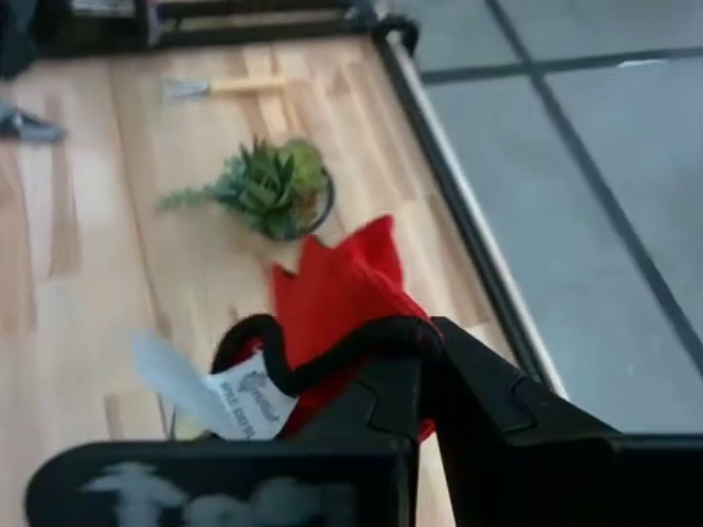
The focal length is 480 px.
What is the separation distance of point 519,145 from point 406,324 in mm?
2086

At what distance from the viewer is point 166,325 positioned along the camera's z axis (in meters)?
0.487

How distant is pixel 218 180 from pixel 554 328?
1416mm

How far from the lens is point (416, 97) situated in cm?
65.9

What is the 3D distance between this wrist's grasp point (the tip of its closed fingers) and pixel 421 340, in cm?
1.9

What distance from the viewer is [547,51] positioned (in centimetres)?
229.5

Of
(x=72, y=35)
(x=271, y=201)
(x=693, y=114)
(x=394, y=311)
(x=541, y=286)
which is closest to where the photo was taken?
(x=394, y=311)

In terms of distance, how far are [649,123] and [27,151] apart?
2.418 meters

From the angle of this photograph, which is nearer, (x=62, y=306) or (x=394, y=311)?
(x=394, y=311)

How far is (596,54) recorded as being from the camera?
2340 millimetres

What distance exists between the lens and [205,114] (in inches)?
23.72

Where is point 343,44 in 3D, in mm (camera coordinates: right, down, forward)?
(-11, -321, 697)

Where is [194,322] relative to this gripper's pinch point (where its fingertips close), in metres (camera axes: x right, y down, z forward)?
(-0.177, 0.041, 0.385)

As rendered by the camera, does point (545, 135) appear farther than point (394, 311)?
Yes

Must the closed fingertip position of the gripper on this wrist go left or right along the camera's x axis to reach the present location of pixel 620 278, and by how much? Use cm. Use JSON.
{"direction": "right", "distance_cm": 101.6}

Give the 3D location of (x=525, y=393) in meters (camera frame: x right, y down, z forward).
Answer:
(0.025, 0.019, 0.068)

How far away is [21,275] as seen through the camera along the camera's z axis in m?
0.487

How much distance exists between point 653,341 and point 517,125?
104.7 centimetres

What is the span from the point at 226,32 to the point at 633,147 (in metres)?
2.015

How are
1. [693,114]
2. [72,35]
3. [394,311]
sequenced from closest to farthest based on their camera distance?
[394,311]
[72,35]
[693,114]

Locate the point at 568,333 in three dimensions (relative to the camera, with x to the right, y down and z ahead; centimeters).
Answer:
(77.4, 24.7, 163.1)

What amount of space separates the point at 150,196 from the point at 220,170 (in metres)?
0.083

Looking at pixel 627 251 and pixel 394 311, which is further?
pixel 627 251

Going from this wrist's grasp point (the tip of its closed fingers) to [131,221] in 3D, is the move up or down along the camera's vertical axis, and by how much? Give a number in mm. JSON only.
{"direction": "up", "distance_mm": 63}

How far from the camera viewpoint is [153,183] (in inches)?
21.70

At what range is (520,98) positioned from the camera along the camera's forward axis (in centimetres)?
211.2

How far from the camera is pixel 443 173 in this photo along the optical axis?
2.015 ft
